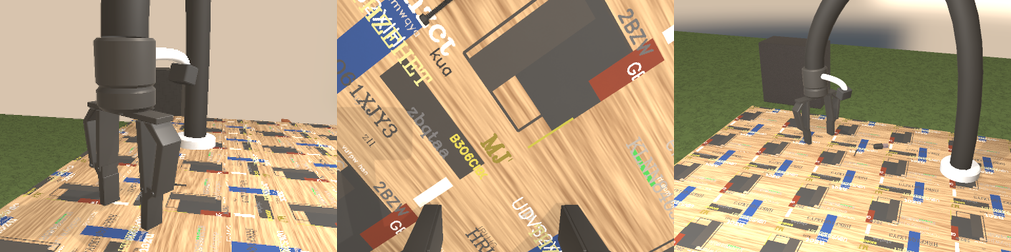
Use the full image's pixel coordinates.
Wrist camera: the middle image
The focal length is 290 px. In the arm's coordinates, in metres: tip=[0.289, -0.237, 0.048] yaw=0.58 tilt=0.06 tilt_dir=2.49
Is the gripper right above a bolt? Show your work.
Bolt: pixel (441, 5)
Spot straight below the gripper: (500, 217)
Gap right in the image ≈ -0.029 m
Gap up in the image ≈ 0.114 m
Image right, in the arm's axes = (cos(yaw), sin(yaw)) = (cos(0.58), sin(0.58)) = (0.836, 0.548)
Image up, in the arm's axes = (-sin(yaw), cos(yaw)) = (-0.548, 0.836)
Move = gap right × image right + gap up × image up = -0.029 × (0.836, 0.548) + 0.114 × (-0.548, 0.836) = (-0.087, 0.079) m
New position = tip + move = (0.289, -0.237) + (-0.087, 0.079) = (0.202, -0.158) m
Distance to move = √((-0.087)² + 0.079²) = 0.118 m
Lined up (within 0.02 m)? 0.118 ≥ 0.02, so no
